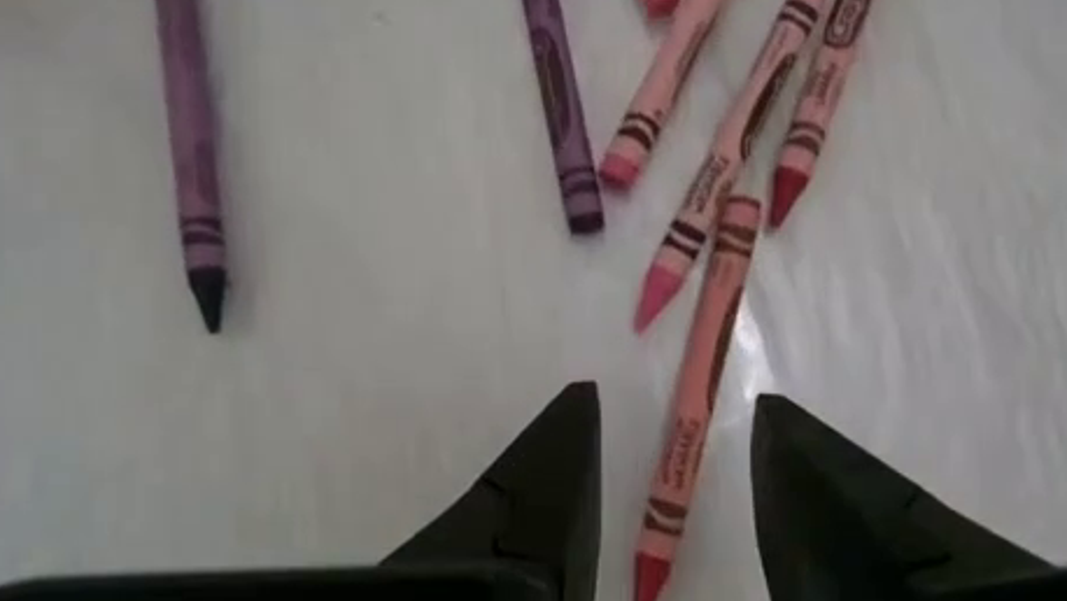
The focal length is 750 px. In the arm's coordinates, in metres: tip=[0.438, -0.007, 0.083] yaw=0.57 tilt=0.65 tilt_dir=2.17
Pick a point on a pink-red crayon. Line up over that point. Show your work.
Pink-red crayon: pixel (700, 380)
Going straight down, the gripper lands at: (663, 454)
Error right in the image ≈ 0.009 m
Error up in the image ≈ 0.016 m
Image right, in the arm's axes = (cos(yaw), sin(yaw)) = (cos(0.57), sin(0.57)) = (0.842, 0.540)
Image up, in the arm's axes = (-sin(yaw), cos(yaw)) = (-0.540, 0.842)
Move = error right × image right + error up × image up = 0.009 × (0.842, 0.540) + 0.016 × (-0.540, 0.842) = (-0.001, 0.018) m
Goal = tip + move = (0.438, -0.007) + (-0.001, 0.018) = (0.437, 0.011) m
Distance to move = √((-0.001)² + 0.018²) = 0.018 m
Lined up to begin with (within 0.02 m)? 0.018 < 0.02, so yes
